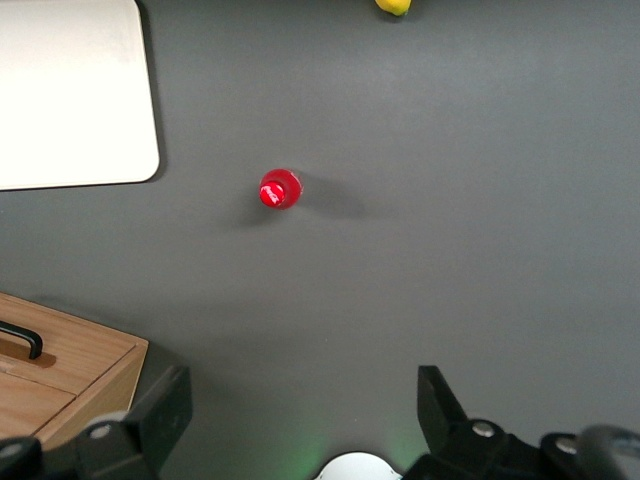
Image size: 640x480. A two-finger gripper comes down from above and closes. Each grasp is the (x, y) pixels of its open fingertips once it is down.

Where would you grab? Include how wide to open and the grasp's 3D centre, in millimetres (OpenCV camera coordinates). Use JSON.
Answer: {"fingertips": [[253, 188], [299, 190]], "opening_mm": 54, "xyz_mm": [-57, -61, 458]}

